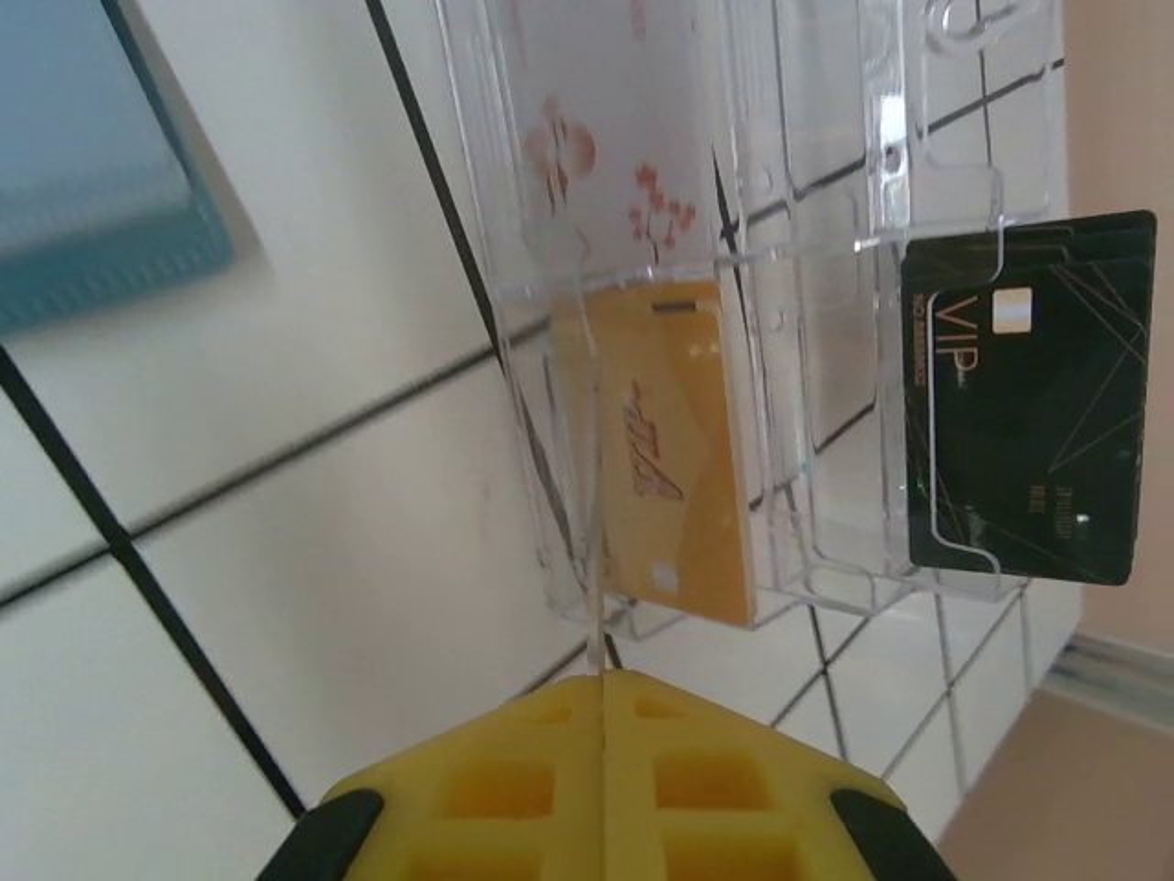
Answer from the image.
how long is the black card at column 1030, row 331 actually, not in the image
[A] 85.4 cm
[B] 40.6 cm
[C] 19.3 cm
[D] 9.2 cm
[D]
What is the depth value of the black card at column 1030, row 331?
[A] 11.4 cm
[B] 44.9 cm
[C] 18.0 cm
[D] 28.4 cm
[C]
